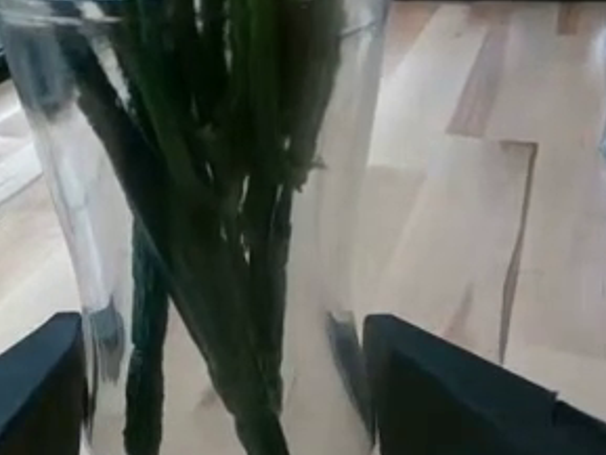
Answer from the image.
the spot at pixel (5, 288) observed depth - 25.3 centimeters
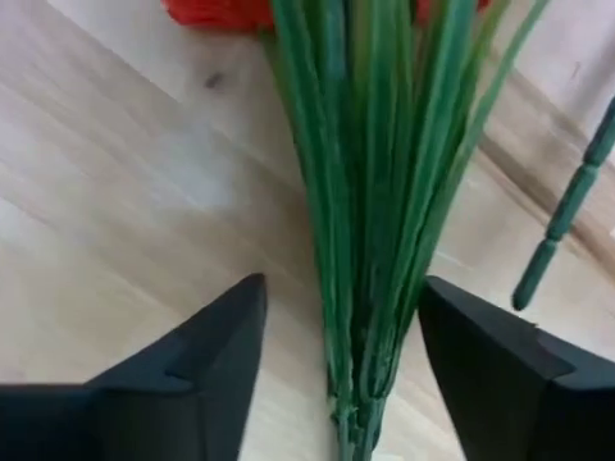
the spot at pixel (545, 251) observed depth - 11.5 centimeters
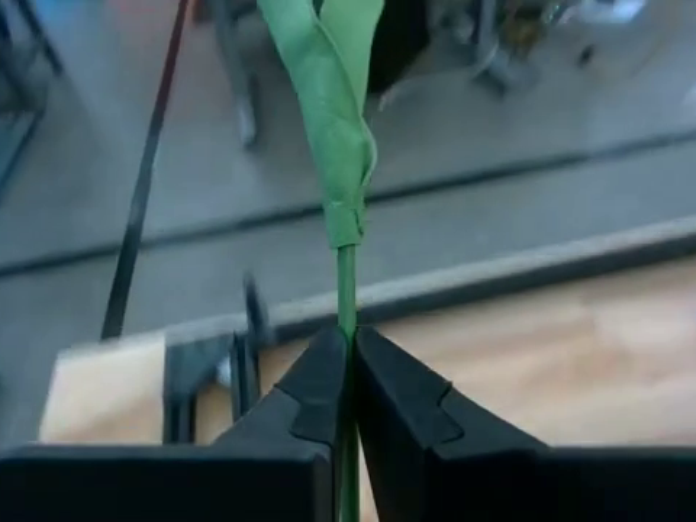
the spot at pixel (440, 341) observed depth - 38.9 centimeters
